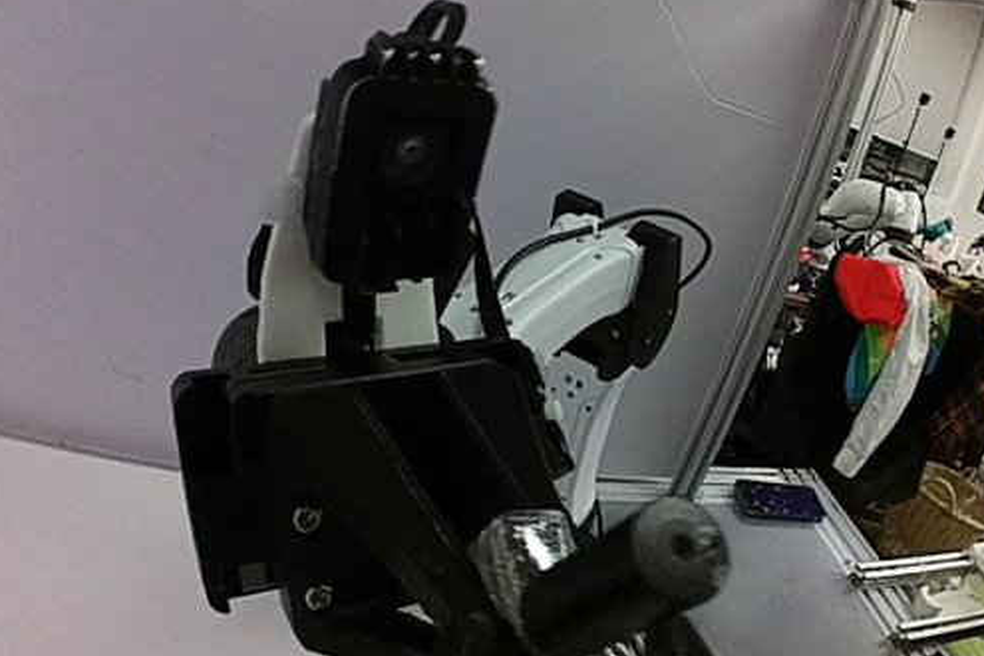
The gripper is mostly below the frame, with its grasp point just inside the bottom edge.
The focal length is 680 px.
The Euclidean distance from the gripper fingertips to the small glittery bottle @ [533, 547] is 2 centimetres.
